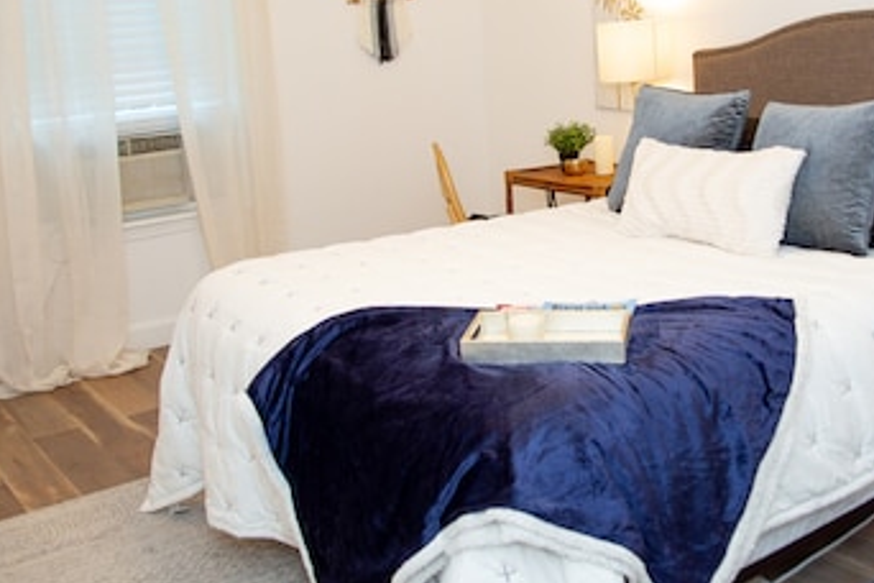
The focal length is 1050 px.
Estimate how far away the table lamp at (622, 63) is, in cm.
437.5
